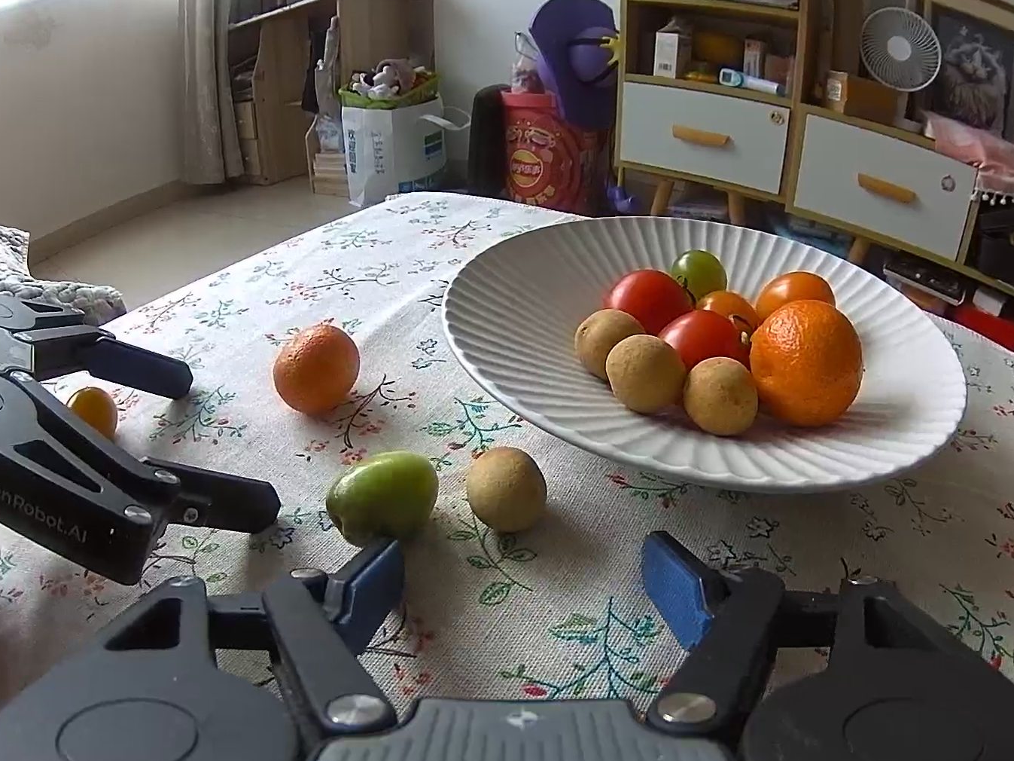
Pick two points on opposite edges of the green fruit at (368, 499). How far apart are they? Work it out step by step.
True size ≈ 3.3 cm
Edge pixels: (325, 506), (437, 489)
Apparent size = sqrt((437 - 325)^2 + (506 - 489)^2) = 113 px
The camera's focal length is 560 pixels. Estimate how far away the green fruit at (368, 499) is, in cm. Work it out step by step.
Depth = focal length * true size / apparent size = 560 * 3.3 / 113 = 16.4 cm
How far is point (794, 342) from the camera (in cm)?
16.2
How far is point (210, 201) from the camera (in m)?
1.80
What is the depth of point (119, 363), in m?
0.20
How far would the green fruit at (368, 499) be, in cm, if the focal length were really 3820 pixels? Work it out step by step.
Depth = focal length * true size / apparent size = 3820 * 3.3 / 113 = 111.6 cm
